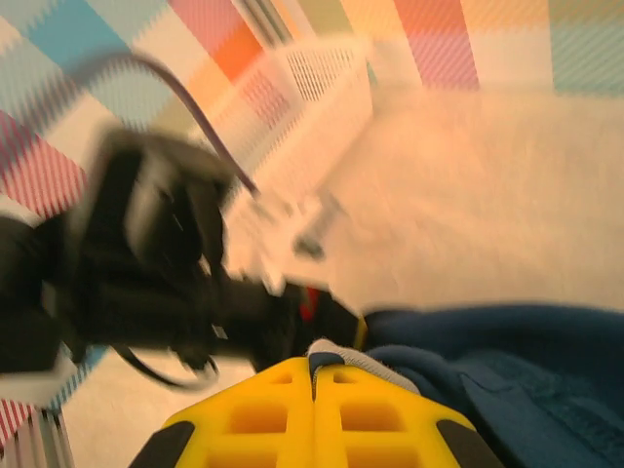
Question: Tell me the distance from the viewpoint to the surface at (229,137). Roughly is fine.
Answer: 26 in

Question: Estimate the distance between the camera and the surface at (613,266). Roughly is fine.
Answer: 12 in

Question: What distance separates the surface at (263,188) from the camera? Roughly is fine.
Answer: 17 in

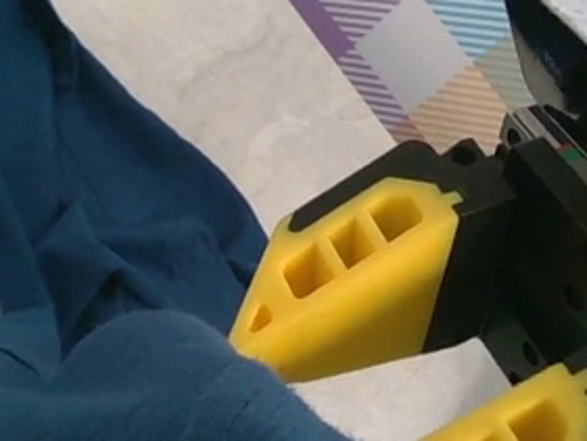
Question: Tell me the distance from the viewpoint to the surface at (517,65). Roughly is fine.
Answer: 29 in

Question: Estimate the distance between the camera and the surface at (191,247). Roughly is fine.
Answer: 19 in

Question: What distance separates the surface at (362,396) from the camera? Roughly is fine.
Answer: 21 in

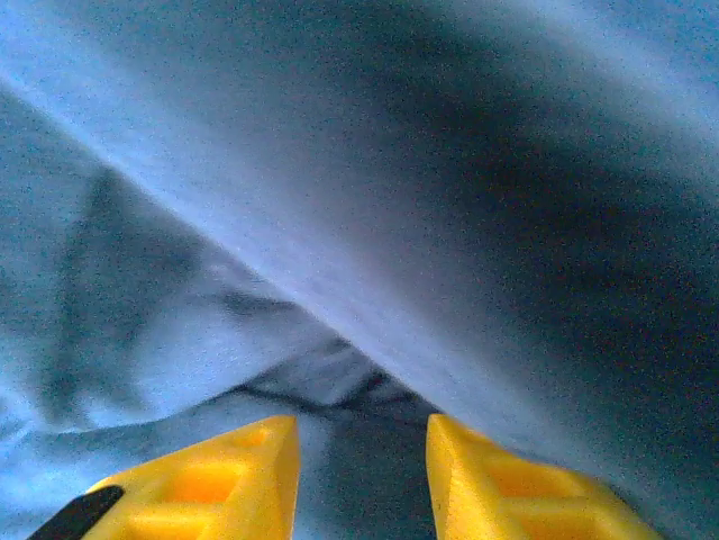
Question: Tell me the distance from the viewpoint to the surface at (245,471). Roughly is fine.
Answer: 3 in

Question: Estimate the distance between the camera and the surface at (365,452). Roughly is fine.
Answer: 5 in

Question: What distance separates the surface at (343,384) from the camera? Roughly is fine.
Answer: 5 in

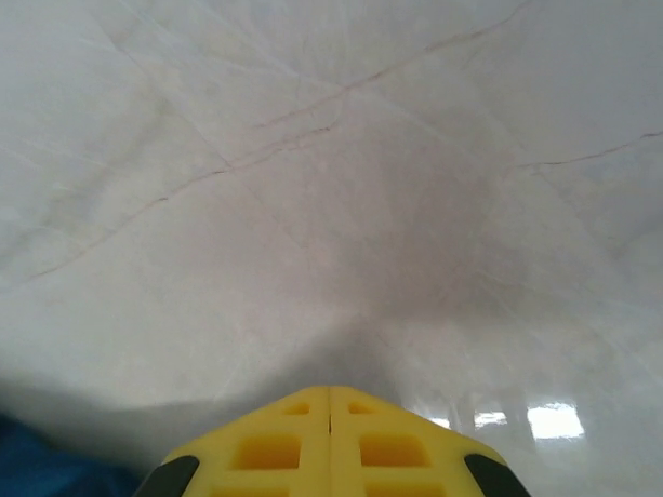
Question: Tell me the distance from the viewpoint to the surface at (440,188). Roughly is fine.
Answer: 4 in

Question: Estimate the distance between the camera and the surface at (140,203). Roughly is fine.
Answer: 5 in

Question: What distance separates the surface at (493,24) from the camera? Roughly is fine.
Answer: 4 in

